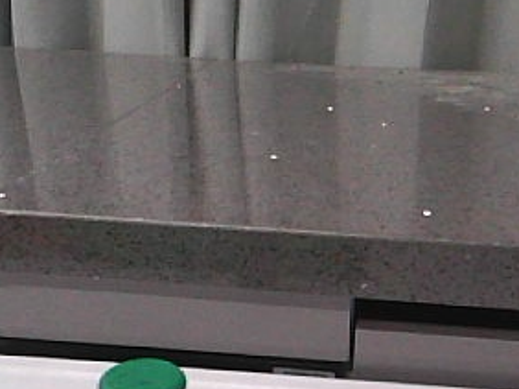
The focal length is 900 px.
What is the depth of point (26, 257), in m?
0.545
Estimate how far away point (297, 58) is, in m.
0.993
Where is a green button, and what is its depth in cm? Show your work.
Position in the image: (142, 384)
Opposite edges: (100, 384), (184, 384)
Span in pixels = 184 - 100 = 84 px
True span ≈ 3.6 cm
Distance from the camera = focal length * true span / span in pixels = 900 * 3.6 / 84 = 38.6 cm
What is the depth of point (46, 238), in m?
0.538
